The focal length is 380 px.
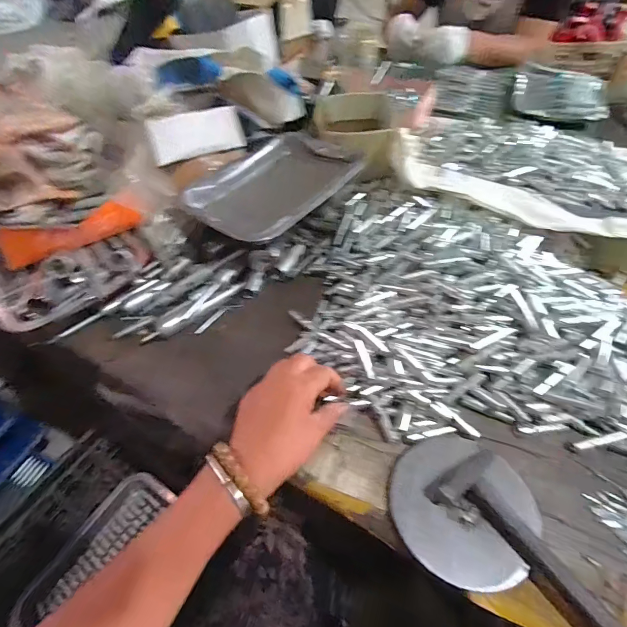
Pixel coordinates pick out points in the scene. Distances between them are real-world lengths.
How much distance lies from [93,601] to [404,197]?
57.5cm

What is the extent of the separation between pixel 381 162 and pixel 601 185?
0.40 metres

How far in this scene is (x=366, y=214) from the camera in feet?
1.89

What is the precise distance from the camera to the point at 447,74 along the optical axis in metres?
0.95

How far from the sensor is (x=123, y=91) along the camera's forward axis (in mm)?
527

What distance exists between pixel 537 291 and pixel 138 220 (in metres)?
0.51

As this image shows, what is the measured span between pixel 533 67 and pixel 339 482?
111.1cm

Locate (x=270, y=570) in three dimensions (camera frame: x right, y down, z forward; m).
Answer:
(-0.051, 0.302, 0.446)

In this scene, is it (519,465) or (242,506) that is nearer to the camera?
(242,506)

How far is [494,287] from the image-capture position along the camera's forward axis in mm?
442

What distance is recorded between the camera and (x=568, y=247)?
1.800ft

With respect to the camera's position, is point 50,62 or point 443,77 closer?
point 50,62

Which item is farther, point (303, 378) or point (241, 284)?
point (241, 284)

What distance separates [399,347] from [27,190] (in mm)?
487

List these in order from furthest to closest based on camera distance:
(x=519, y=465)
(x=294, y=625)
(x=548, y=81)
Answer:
(x=548, y=81), (x=294, y=625), (x=519, y=465)

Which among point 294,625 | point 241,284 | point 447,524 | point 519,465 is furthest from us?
point 241,284

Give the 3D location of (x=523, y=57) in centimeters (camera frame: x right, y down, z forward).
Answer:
(61.4, -75.0, 111.0)

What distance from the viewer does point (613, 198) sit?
0.67m

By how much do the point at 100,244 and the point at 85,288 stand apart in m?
0.07

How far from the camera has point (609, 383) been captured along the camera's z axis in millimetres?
393

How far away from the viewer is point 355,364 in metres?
0.43

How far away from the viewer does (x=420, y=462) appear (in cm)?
37.1

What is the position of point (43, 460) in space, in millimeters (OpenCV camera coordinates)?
(-654, 356, 919)
